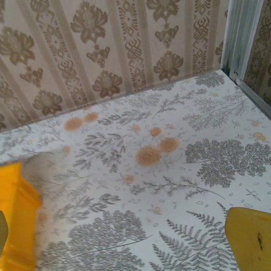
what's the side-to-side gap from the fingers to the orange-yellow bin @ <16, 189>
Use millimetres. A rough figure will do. left 131
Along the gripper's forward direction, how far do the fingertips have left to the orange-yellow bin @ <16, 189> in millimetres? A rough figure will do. 167
